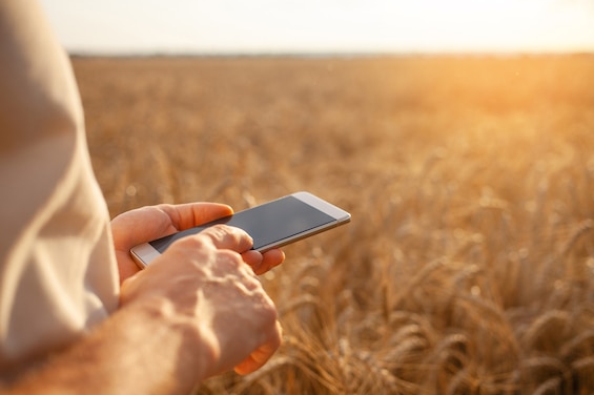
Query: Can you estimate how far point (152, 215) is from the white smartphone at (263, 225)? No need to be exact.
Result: 6 centimetres
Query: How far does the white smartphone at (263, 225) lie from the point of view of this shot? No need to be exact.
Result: 35 centimetres
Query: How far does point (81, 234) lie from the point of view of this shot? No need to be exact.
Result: 22 centimetres
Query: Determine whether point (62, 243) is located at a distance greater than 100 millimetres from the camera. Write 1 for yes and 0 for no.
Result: 1
